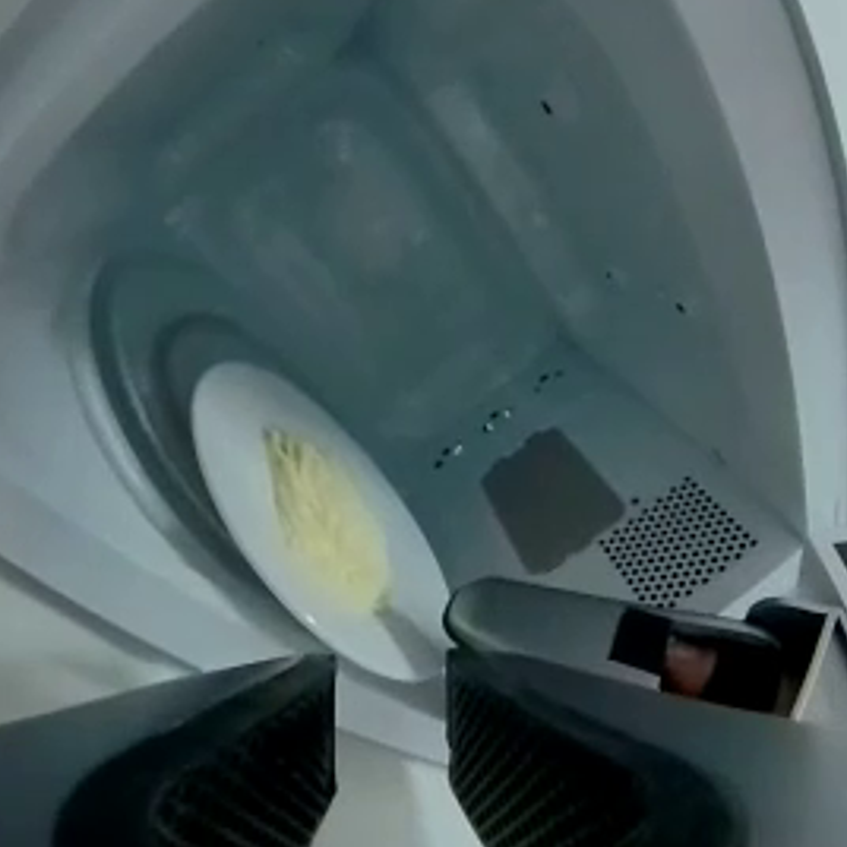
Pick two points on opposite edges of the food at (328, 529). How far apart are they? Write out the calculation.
True span ≈ 8.5 cm
Endpoints: (269, 430), (376, 609)
Span in the image = √((376 − 269)² + (609 − 430)²) = 209 px
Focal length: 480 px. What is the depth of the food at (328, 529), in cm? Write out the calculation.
Distance from the camera = focal length × true span ÷ span in the image = 480 × 8.5 ÷ 209 = 19.5 cm
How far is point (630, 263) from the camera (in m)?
0.229
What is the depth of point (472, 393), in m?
0.413
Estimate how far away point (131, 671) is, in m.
0.138
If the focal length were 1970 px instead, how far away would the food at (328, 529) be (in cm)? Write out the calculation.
Distance from the camera = focal length × true span ÷ span in the image = 1970 × 8.5 ÷ 209 = 80.1 cm
